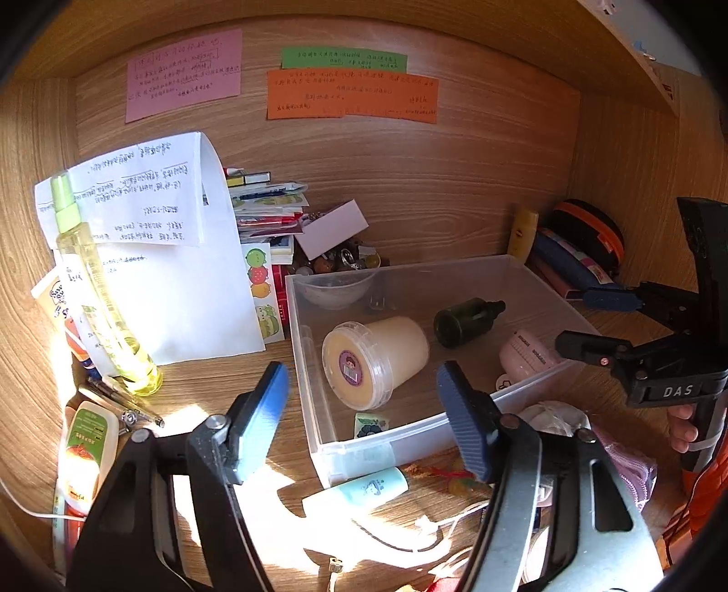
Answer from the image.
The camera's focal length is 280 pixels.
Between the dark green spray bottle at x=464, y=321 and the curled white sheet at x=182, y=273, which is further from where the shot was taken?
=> the dark green spray bottle
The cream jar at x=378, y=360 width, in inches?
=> 3.4 in
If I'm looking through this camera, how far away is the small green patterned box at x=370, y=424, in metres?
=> 0.193 m
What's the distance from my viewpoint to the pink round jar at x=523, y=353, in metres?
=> 0.195 m
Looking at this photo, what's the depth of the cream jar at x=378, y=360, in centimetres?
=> 18.5 cm
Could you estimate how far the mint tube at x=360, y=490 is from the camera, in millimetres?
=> 153 mm
